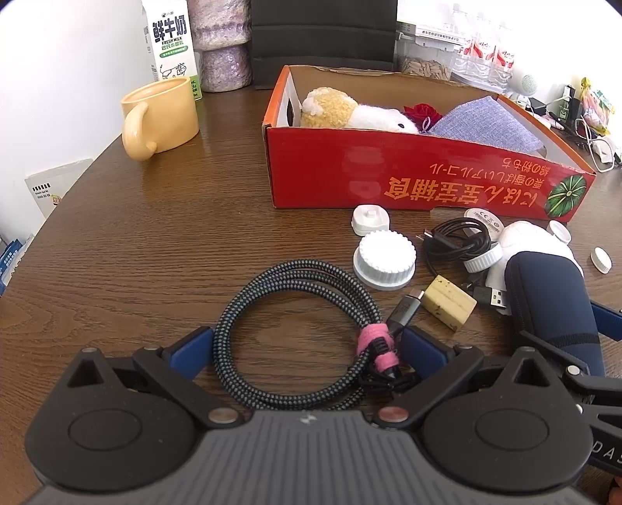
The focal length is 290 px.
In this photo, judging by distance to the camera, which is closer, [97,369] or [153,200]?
[97,369]

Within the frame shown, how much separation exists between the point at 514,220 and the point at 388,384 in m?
0.213

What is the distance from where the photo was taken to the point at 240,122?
0.355m

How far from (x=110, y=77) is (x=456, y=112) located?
76.0 centimetres

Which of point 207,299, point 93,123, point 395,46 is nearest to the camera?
point 207,299

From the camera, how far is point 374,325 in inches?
5.48

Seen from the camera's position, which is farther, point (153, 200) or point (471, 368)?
point (153, 200)

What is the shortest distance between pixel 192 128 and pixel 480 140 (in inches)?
13.52

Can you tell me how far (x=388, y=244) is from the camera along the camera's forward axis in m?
0.180

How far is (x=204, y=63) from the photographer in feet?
1.418

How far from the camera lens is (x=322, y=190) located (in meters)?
0.212

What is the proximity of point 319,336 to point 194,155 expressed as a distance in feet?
0.828

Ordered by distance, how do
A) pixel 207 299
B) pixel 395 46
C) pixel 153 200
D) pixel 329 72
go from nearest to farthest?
pixel 207 299, pixel 153 200, pixel 329 72, pixel 395 46

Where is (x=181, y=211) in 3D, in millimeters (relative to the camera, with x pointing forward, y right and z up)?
(231, -110, 42)

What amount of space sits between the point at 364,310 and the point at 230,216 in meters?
0.133

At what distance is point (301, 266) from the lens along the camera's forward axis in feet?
0.549

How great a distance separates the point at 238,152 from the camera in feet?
0.972

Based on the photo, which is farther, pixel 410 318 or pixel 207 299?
pixel 207 299

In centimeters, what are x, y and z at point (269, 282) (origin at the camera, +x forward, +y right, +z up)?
(16.1, -2.2, -1.3)

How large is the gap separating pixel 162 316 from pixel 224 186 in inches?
5.36

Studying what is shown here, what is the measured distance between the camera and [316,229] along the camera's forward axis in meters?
0.212

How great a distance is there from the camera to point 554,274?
137 mm

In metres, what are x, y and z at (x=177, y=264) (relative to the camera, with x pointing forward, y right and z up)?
(0.191, -0.093, -0.004)
